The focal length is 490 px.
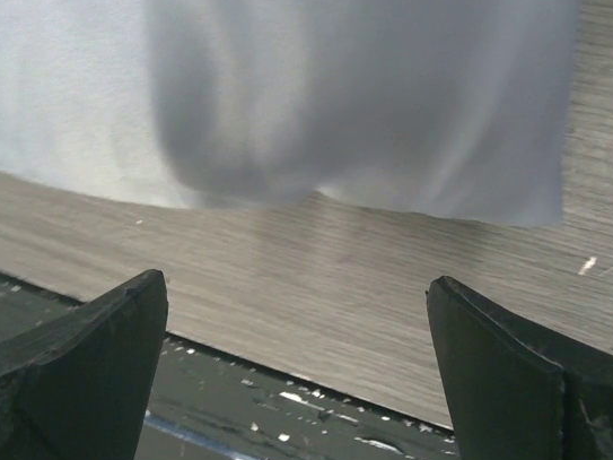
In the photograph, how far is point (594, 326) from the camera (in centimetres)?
18.9

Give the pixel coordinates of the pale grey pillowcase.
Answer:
[285, 62]

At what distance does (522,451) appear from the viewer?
87mm

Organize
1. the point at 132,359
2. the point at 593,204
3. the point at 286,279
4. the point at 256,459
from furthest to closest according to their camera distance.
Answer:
the point at 256,459 → the point at 286,279 → the point at 593,204 → the point at 132,359

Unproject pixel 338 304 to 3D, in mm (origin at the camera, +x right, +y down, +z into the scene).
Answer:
(14, 33, 220)

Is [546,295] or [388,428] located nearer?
[546,295]

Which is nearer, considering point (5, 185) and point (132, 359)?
point (132, 359)

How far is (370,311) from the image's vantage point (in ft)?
0.709

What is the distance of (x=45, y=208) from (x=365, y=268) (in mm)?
167

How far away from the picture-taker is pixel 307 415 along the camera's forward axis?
0.248m

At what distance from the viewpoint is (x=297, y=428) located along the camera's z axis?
253 millimetres

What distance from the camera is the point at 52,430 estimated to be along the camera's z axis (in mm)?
83

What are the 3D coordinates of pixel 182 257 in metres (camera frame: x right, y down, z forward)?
(-0.060, 0.013, 0.236)

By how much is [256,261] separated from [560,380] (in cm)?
16.3

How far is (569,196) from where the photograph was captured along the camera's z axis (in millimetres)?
174

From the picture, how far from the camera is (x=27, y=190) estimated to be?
250mm

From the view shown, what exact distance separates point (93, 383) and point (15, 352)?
0.69 inches

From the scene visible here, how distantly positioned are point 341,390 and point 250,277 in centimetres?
7.1
